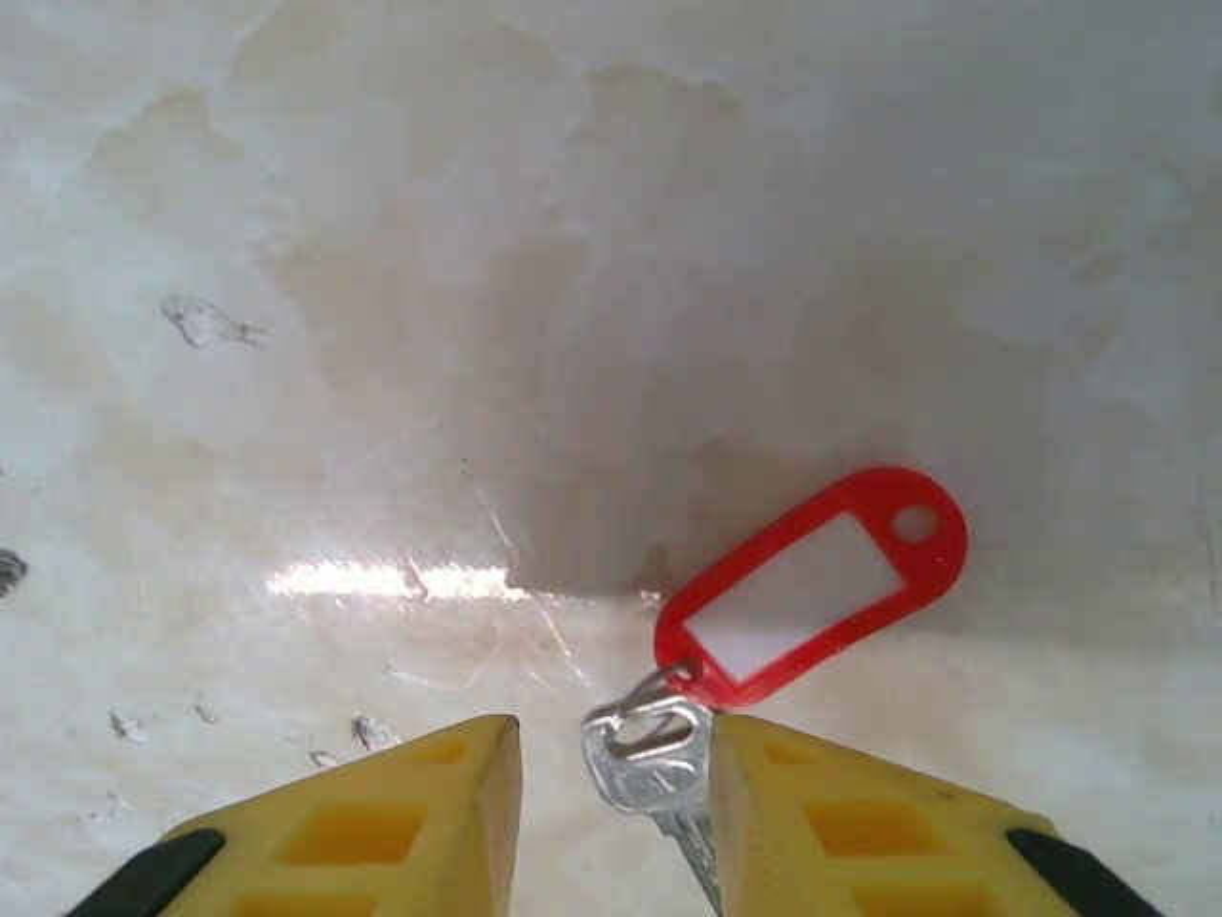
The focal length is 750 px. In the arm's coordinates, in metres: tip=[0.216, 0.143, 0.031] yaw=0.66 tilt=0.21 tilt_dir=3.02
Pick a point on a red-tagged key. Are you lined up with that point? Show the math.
Red-tagged key: at (871, 549)
Going straight down, the gripper lands at: (638, 647)
Gap right in the picture ≈ 0.033 m
Gap up in the picture ≈ 0.018 m
Picture right, in the arm's axes = (cos(yaw), sin(yaw)) = (cos(0.66), sin(0.66)) = (0.790, 0.613)
Picture up, in the arm's axes = (-sin(yaw), cos(yaw)) = (-0.613, 0.790)
Move = gap right × picture right + gap up × picture up = 0.033 × (0.790, 0.613) + 0.018 × (-0.613, 0.790) = (0.015, 0.034) m
Target = tip + move = (0.216, 0.143) + (0.015, 0.034) = (0.231, 0.177) m
Length of the move = √(0.015² + 0.034²) = 0.037 m
Lined up (within 0.02 m)? 0.037 ≥ 0.02, so no
